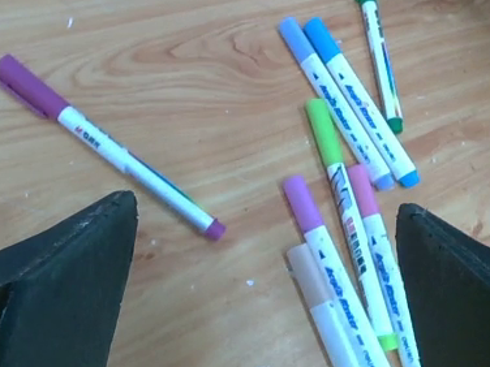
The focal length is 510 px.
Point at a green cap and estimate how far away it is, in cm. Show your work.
Position in the image: (325, 132)
Edges: (314, 100), (334, 163)
Size in the image = √((334 - 314)² + (163 - 100)²) = 66 px
Physical size ≈ 4.0 cm
Depth = focal length × physical size / size in the image = 510 × 4.0 / 66 = 30.9 cm
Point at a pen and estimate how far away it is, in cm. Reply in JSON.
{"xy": [17, 80], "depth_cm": 25.1}
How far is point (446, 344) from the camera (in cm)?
10.6
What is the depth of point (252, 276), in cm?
25.3
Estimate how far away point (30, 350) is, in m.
0.086
